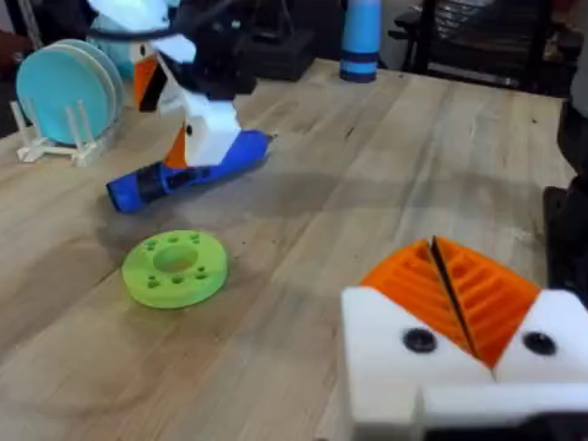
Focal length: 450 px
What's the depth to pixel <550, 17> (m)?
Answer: Close to 1.468 metres.
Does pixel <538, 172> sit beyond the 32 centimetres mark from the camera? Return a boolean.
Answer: True
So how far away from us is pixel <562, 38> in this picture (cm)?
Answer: Approximately 156.3 centimetres.
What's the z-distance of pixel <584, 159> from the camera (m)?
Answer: About 0.380 metres.
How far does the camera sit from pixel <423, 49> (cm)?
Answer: Roughly 169.7 centimetres.
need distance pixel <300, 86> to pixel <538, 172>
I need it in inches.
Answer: roughly 17.4 inches
